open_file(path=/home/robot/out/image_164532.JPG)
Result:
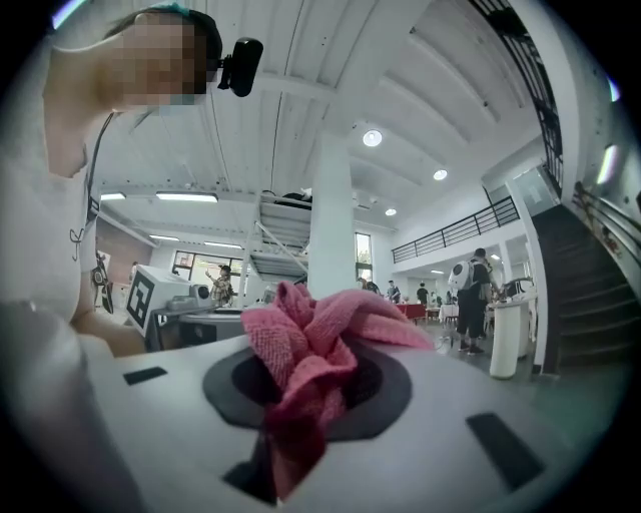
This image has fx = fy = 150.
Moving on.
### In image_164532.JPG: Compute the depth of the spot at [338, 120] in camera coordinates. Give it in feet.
4 ft

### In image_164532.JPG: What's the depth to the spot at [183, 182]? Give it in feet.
6 ft

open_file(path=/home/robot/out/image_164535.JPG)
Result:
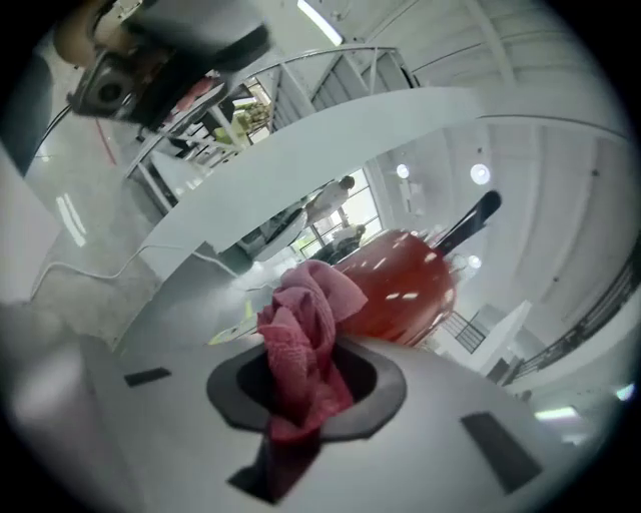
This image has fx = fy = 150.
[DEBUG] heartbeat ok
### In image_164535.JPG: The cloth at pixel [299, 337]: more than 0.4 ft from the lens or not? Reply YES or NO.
NO

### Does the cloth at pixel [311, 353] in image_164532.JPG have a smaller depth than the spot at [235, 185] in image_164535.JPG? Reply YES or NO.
YES

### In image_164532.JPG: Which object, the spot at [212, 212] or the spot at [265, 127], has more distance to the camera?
The spot at [212, 212]

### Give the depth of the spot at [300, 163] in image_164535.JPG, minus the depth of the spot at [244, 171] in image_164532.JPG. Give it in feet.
-5 ft

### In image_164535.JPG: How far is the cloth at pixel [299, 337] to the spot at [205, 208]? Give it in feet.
2 ft

